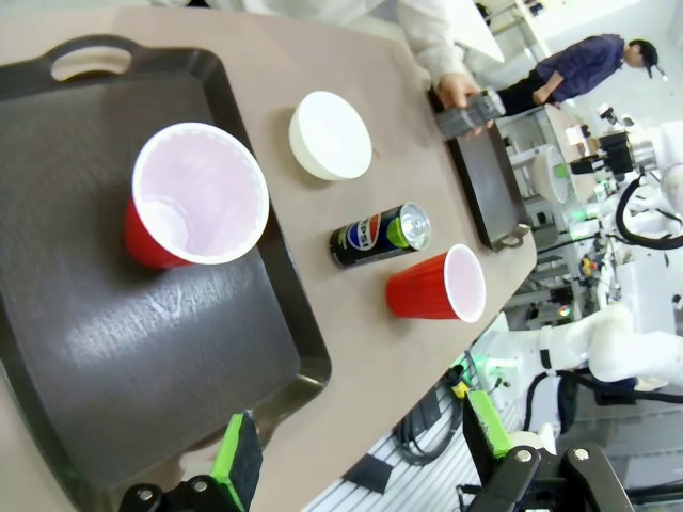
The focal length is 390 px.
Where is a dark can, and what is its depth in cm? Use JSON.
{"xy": [381, 234], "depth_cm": 40.8}
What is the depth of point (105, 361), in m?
0.277
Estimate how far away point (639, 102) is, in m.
2.520
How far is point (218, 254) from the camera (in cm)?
27.9
